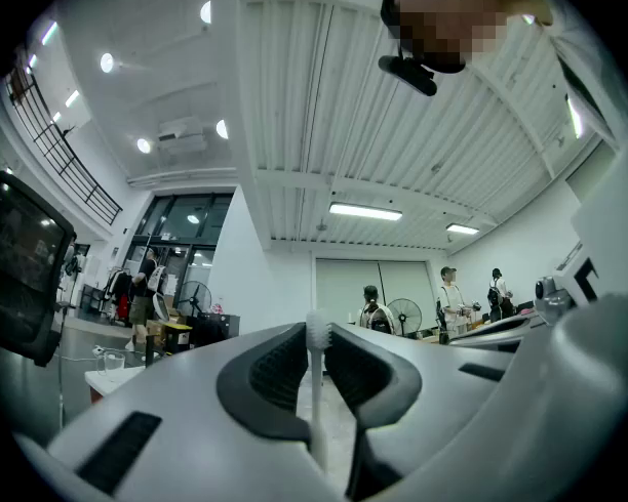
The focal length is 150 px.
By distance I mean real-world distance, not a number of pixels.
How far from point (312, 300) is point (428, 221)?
3222 millimetres

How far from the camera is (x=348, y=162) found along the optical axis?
1.88 m

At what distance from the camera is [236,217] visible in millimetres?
3974

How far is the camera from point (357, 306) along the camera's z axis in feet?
11.98

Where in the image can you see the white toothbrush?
[317,390]

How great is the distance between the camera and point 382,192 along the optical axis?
7.110ft

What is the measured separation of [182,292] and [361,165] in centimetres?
476.8

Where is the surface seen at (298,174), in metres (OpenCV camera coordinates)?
(-0.222, -1.063, 2.013)

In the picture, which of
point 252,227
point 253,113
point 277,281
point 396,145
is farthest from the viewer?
point 252,227

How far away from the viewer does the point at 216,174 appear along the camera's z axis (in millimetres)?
4261

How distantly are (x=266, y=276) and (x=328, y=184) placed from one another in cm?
243.7

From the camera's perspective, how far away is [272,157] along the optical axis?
1795 millimetres

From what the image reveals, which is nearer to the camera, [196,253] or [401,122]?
[401,122]

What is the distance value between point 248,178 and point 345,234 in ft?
8.03

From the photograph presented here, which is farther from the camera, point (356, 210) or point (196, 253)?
point (196, 253)

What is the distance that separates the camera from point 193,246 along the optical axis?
147.27 inches

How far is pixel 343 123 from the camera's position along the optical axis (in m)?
1.40

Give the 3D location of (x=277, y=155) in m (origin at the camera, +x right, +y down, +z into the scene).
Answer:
(-0.469, -1.235, 1.776)
